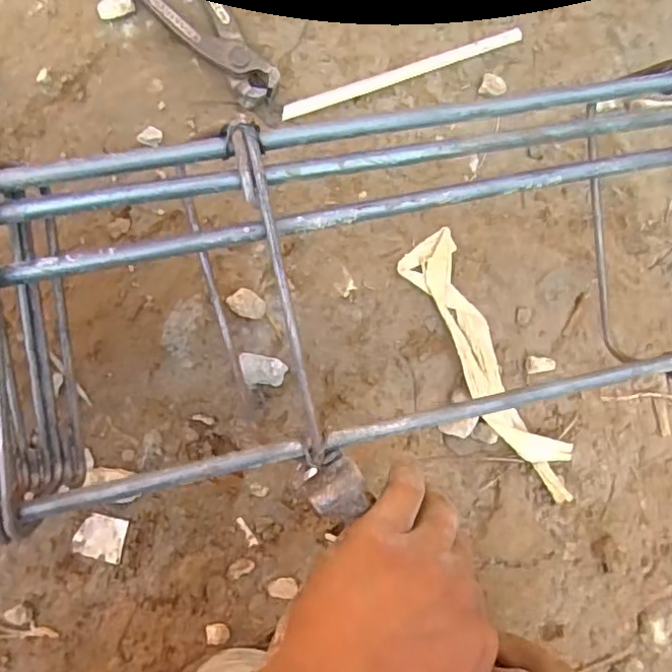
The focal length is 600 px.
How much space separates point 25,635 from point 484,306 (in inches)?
14.11

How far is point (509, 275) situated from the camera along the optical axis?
0.418 m

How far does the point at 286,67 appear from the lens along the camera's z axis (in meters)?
0.396

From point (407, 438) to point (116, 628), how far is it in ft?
0.723

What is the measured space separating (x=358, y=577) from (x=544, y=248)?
28.5 centimetres

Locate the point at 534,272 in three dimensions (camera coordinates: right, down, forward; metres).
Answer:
(0.139, -0.044, 0.422)

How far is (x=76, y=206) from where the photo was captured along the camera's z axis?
0.740 feet

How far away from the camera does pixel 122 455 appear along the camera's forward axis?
37.9 cm

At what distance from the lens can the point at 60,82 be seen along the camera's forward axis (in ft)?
1.204

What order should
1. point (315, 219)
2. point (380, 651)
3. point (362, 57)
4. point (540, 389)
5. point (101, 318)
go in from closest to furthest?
point (380, 651), point (315, 219), point (540, 389), point (101, 318), point (362, 57)

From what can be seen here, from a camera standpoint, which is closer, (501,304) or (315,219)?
(315,219)

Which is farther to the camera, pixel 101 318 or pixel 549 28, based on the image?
pixel 549 28

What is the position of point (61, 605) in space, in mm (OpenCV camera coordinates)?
(-169, 165, 371)

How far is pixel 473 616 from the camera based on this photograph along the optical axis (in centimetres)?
23.6

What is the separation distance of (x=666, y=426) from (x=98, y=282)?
0.400 m

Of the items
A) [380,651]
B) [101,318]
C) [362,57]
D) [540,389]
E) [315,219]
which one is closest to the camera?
[380,651]

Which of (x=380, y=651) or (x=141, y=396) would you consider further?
(x=141, y=396)

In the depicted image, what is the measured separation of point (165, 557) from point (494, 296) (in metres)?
0.275

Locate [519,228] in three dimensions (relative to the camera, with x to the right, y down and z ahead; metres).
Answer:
(0.128, -0.075, 0.421)

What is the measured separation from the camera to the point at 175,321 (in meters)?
0.376

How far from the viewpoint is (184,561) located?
38.1 cm

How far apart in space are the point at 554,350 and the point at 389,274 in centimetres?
13.1

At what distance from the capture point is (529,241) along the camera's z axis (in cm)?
42.2
